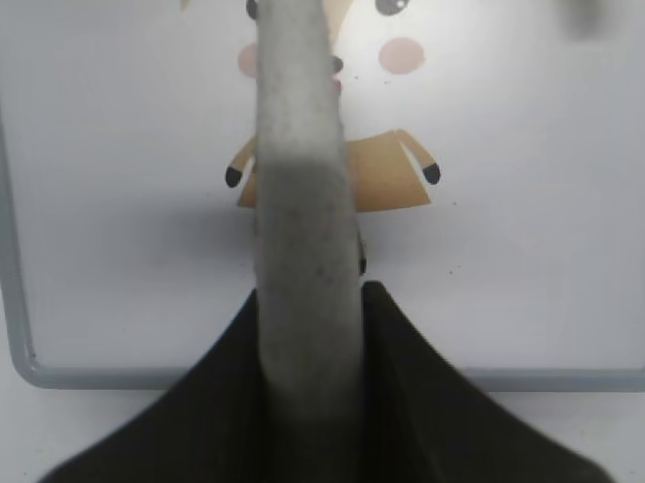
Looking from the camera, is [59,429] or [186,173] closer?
[186,173]

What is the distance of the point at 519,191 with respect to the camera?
0.517 ft

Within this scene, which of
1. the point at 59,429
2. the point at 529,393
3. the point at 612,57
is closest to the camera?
the point at 612,57

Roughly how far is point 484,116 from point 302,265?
0.314 feet

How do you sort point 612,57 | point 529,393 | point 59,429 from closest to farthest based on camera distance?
point 612,57, point 529,393, point 59,429

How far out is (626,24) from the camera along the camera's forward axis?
0.473 ft

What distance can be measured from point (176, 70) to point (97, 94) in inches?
1.06

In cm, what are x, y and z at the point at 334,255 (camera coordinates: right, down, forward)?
(0.2, 0.2, 8.6)

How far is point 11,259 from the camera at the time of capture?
0.174 metres

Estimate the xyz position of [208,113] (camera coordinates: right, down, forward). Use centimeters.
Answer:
(-3.6, -4.0, 15.9)

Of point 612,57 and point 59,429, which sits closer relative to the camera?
point 612,57

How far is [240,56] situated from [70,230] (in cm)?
8.1

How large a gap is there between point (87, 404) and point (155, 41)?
133 millimetres

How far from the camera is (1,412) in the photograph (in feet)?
0.647

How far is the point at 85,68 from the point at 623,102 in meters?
0.164

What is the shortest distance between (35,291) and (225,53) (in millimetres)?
105

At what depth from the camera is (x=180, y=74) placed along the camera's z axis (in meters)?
0.156

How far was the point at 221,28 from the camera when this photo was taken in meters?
0.152

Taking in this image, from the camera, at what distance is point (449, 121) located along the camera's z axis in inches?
6.06

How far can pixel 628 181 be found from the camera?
0.154m

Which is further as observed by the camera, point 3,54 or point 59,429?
point 59,429

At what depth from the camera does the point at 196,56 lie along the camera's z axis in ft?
0.508

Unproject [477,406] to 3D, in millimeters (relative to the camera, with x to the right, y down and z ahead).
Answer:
(21, 23, 71)
